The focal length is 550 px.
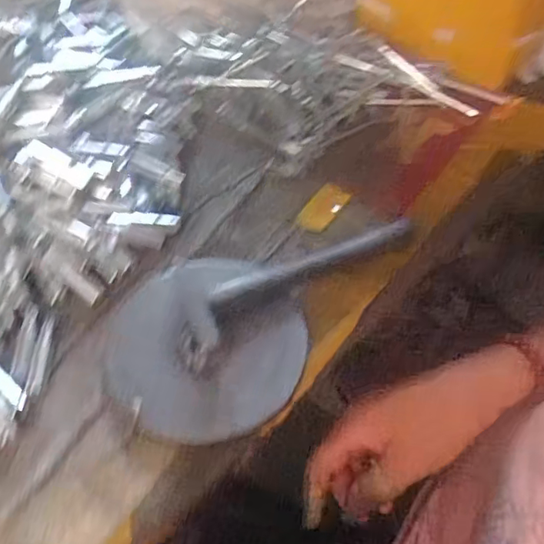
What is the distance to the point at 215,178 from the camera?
450 millimetres

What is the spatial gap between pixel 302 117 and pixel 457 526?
343mm

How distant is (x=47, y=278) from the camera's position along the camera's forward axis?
39.0 cm

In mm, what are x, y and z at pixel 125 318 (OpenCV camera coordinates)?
(-99, 31, 372)

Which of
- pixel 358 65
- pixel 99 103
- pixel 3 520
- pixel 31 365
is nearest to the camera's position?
pixel 3 520

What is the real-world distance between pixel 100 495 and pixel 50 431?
5.1 cm

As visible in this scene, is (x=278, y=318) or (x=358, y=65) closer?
(x=278, y=318)

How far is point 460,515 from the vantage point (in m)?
0.36

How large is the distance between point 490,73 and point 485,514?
376 millimetres

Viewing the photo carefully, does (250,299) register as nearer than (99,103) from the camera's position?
Yes

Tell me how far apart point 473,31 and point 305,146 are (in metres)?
0.17

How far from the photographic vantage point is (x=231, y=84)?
0.49 m

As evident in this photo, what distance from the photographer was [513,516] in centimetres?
31.0

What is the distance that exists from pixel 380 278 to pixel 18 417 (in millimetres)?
251

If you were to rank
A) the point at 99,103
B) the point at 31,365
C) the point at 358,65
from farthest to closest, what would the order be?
the point at 358,65
the point at 99,103
the point at 31,365

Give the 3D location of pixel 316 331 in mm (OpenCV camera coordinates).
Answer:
(30, 40, 369)

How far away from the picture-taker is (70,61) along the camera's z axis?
0.47m

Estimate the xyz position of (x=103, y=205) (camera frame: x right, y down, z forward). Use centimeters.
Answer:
(-12.5, -4.9, 41.0)

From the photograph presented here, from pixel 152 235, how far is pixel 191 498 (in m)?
0.19

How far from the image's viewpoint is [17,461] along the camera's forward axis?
0.32 metres

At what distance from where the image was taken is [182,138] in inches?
18.58

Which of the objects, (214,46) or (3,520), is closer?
(3,520)

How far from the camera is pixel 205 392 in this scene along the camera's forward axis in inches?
13.23
